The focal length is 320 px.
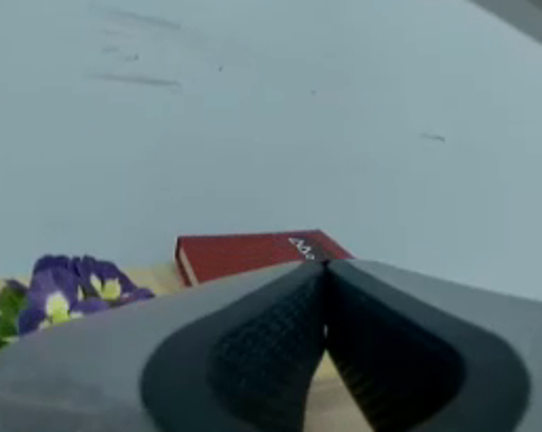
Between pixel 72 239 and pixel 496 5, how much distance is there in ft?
3.409

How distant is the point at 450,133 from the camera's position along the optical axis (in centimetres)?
63.6

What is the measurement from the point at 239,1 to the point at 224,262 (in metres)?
0.404

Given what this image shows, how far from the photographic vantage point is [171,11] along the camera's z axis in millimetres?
429

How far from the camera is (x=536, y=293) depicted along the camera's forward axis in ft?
3.439

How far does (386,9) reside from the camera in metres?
0.485

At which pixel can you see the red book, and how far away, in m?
(258, 256), 0.455 m

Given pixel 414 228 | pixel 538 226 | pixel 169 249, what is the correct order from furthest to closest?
pixel 538 226
pixel 414 228
pixel 169 249

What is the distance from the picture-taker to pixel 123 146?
20.13 inches

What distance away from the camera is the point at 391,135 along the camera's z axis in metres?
0.604

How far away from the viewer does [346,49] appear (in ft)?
1.668

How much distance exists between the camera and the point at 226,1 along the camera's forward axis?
435 millimetres

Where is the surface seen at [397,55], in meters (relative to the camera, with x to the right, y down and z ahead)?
(0.249, -0.303, 0.532)

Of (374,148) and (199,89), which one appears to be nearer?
(199,89)

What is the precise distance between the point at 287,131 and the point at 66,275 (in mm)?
443

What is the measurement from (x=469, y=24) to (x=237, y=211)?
2.117ft

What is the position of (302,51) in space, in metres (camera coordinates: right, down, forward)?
(0.051, -0.281, 0.496)
